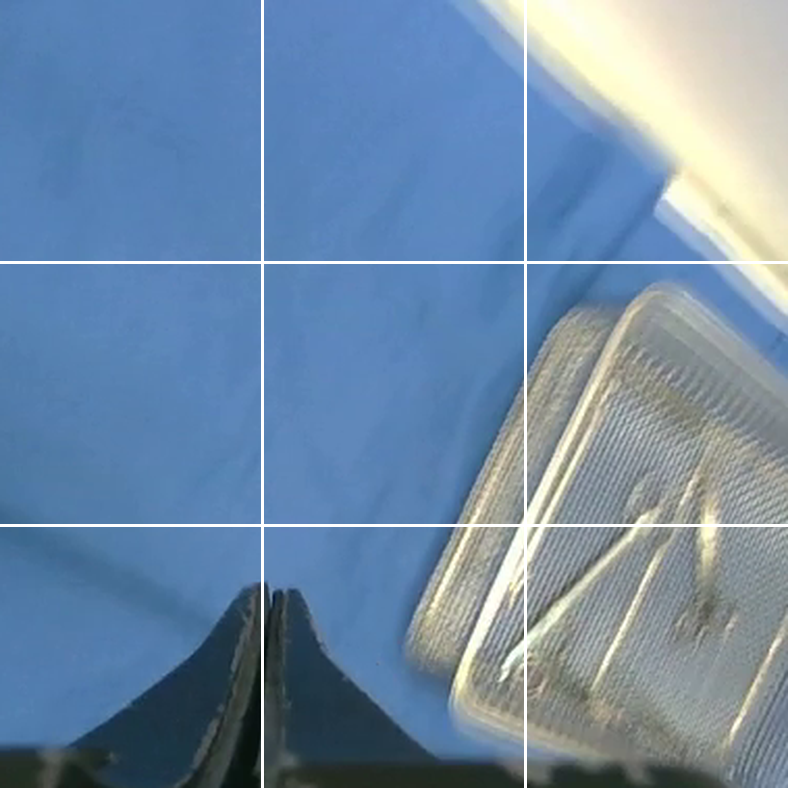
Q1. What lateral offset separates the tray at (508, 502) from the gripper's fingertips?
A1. The horizontal offset in the image from the tool tip to the tray at (508, 502) is 111 mm to the right.

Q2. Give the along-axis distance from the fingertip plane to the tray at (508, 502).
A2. The gripper's remaining advance to be level with the tray at (508, 502) is 201 mm.

